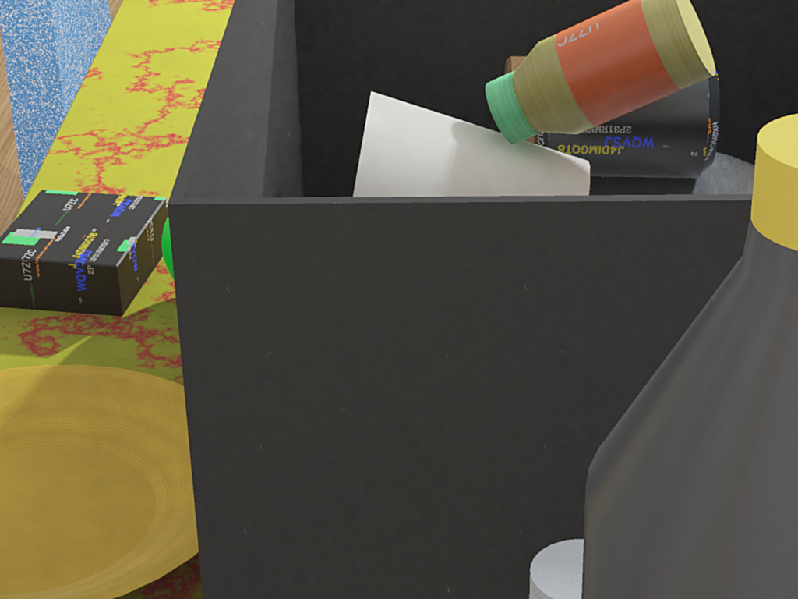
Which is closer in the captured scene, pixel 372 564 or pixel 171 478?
pixel 372 564

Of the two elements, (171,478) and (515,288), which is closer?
(515,288)

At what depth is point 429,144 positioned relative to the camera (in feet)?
2.506

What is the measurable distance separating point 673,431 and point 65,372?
53.0 centimetres

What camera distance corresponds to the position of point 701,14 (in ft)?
2.936

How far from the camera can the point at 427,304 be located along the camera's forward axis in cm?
52.9

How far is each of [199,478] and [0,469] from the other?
24.8 cm

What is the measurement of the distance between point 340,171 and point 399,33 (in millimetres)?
85

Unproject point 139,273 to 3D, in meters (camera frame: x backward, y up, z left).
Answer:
(-0.933, 0.014, 0.140)

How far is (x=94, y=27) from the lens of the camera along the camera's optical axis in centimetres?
248.7

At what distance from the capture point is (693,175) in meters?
0.845

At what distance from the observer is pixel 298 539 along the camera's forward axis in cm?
57.2

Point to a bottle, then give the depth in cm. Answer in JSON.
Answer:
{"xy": [602, 69], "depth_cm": 74.0}

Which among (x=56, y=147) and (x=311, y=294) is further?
(x=56, y=147)

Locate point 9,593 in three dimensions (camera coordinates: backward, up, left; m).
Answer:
(-0.701, -0.119, 0.157)

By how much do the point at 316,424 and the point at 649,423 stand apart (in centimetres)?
22.2

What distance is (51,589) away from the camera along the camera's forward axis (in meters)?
0.702

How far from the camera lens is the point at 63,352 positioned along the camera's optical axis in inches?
34.67
